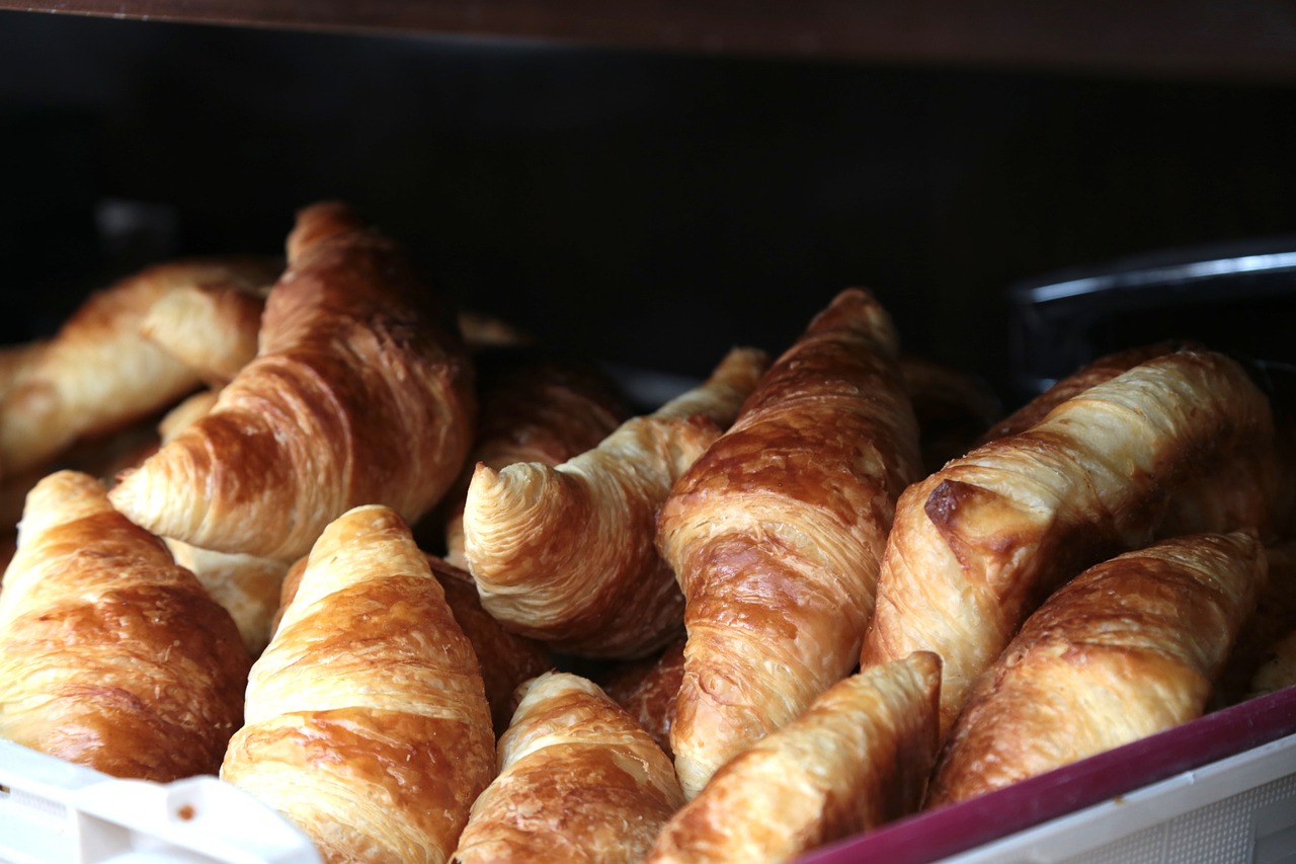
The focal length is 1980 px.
Can you estimate how far the golden brown croissant at column 786, row 535 is from point column 64, row 639? Measure in m. Reply in plain English.
Close to 0.192 m.

i need the depth for the golden brown croissant at column 786, row 535
Measure in m. Reply in plain English.
I'd say 0.505 m.

Can you tell how far point column 64, row 639 is from the camera? Measure in m. Reply in plain English.
Somewhere near 0.522 m.

Find the distance between point column 981, row 536 and the camera. Measure in m. Reply in plain English.
Point column 981, row 536 sits about 0.461 m away.

What's the depth to point column 776, row 591? Measure in m. Reply in plain English.
Roughly 0.498 m from the viewpoint.

Depth estimate for point column 753, row 595, please. Measure in m. Reply in plain English.
About 0.499 m.

how far point column 776, row 591 from point column 753, row 595
Measure in m. Reply in plain English.
Somewhere around 0.006 m.

